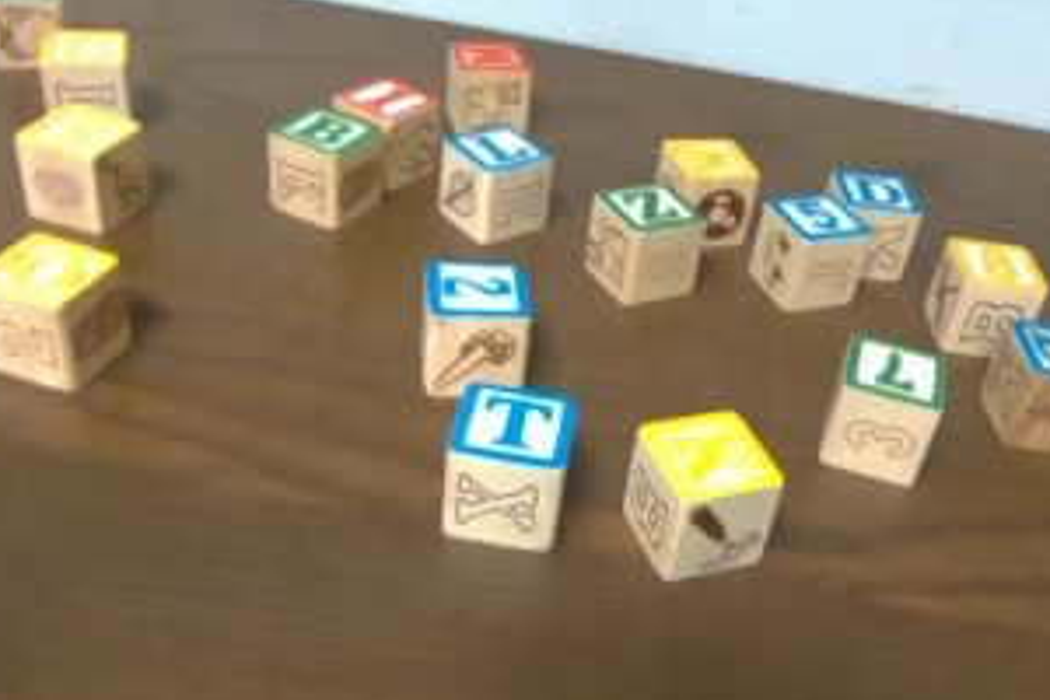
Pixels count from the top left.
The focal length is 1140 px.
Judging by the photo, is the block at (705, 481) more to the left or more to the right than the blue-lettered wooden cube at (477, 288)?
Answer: right
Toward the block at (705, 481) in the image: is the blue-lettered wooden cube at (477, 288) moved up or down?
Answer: down
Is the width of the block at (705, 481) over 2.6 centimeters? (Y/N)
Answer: Y
